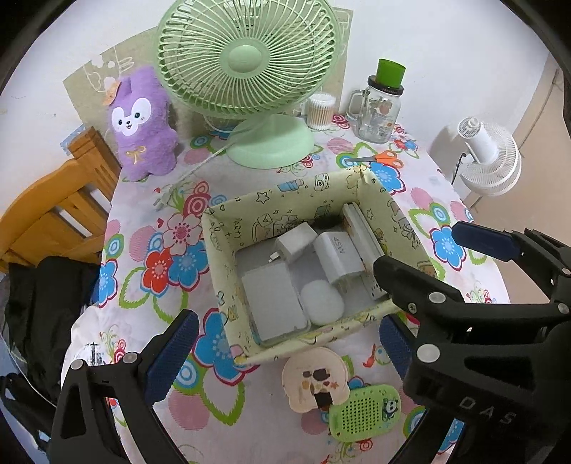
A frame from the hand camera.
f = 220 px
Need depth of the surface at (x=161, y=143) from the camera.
The z-distance from the camera to the surface at (x=161, y=143) is 12.4 in.
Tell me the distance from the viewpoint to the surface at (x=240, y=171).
Seen from the camera, the surface at (x=240, y=171) lies at a depth of 14.3 in.
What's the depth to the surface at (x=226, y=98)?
The surface at (x=226, y=98) appears at a camera distance of 8.1 in.
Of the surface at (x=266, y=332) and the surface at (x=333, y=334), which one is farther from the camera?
Comparing the surface at (x=266, y=332) and the surface at (x=333, y=334), the more distant object is the surface at (x=266, y=332).
